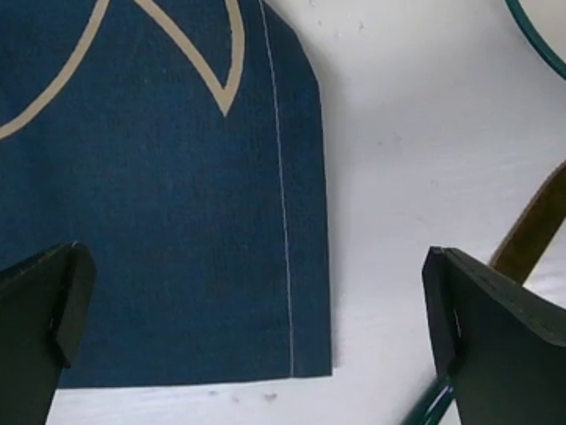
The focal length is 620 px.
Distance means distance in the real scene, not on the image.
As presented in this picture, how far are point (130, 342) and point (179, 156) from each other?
88 mm

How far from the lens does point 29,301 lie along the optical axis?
0.122 m

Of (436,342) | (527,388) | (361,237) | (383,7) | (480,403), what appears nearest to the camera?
(527,388)

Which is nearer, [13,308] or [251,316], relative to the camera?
[13,308]

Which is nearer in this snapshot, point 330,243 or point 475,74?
point 475,74

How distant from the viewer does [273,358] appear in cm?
26.6

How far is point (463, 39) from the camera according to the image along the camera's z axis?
23.8cm

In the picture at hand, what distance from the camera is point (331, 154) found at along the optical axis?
0.832 ft

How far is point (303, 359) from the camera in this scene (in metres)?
0.264

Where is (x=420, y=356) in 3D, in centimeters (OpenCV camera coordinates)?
(6.1, 6.3, 27.5)

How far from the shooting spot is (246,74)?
0.242m

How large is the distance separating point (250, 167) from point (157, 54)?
5.9cm

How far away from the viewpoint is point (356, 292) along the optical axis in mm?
269

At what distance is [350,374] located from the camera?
0.916 ft

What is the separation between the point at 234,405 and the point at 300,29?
0.558ft

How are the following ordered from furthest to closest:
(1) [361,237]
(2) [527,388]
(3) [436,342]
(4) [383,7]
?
(1) [361,237] > (4) [383,7] > (3) [436,342] > (2) [527,388]

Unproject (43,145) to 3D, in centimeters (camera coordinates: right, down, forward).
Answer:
(-10.1, -2.9, 25.8)

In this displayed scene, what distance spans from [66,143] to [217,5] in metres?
0.086

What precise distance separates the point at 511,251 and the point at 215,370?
5.39 inches

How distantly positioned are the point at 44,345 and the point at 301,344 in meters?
0.147

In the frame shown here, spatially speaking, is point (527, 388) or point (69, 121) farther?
point (69, 121)

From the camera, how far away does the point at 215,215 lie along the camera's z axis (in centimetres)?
25.8

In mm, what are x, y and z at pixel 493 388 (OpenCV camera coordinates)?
(38, 32, 112)
